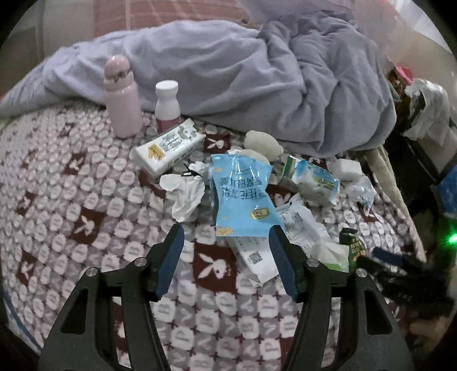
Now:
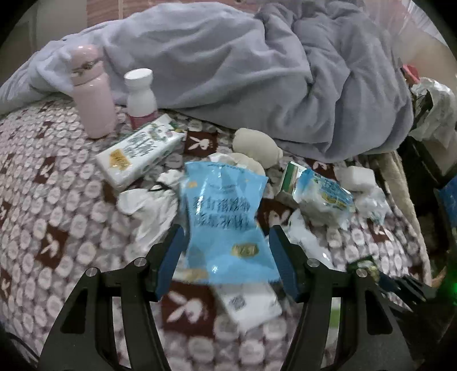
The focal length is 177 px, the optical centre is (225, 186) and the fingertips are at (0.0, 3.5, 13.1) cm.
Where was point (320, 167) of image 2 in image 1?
[315, 161]
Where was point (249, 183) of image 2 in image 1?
[259, 169]
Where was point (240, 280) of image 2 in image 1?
[257, 235]
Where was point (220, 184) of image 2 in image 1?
[239, 169]
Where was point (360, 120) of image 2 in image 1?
[346, 121]
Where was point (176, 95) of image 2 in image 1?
[195, 104]
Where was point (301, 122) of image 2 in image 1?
[297, 125]
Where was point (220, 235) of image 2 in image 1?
[240, 203]
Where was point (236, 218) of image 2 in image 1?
[252, 191]
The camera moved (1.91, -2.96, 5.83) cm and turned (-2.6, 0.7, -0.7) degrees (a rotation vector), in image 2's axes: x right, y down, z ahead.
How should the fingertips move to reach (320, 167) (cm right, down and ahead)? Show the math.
Same point in image 1: (315, 161)
Lens distortion: noticeable, but triangulation still works here
Without the rotation = (315, 161) rotated by (2.6, -0.7, 0.7) degrees = (313, 154)
Disparity in y = 154 - 167 = -13 px
Pixels from centre = 154 - 186 = -32 px
Depth = (focal length * move down - pixels from centre * move ahead) / disparity = (177 * (-2.96) - (-32) * 5.83) / (-13) = (-523.92 - (-186.56)) / (-13) = -337.36 / (-13) = 26.0 cm
Right of the camera ≈ 15.8 cm
Down from the camera ≈ -3.2 cm
Offset = (right, down, depth) - fingertips = (15.8, -3.2, 26.0) - (0.0, 3.5, 13.1) = (15.8, -6.7, 12.9) cm
If I closed now, would that point be between the fingertips? no
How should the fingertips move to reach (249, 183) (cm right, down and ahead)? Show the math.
Same point in image 1: (259, 169)
Lens distortion: small
Without the rotation = (259, 169) rotated by (2.6, -0.7, 0.7) degrees = (257, 161)
Disparity in y = 161 - 183 = -22 px
Pixels from centre = 161 - 186 = -25 px
Depth = (focal length * move down - pixels from centre * move ahead) / disparity = (177 * (-2.96) - (-25) * 5.83) / (-22) = (-523.92 - (-145.75)) / (-22) = -378.17 / (-22) = 17.2 cm
Right of the camera = (x - centre x) * depth / focal length = (249 - 225) * 17.2 / 177 = 2.3 cm
Down from the camera = (y - centre y) * depth / focal length = (183 - 186) * 17.2 / 177 = -0.3 cm
Offset = (right, down, depth) - fingertips = (2.3, -0.3, 17.2) - (0.0, 3.5, 13.1) = (2.3, -3.8, 4.1) cm
If I closed now, would that point be between the fingertips? no
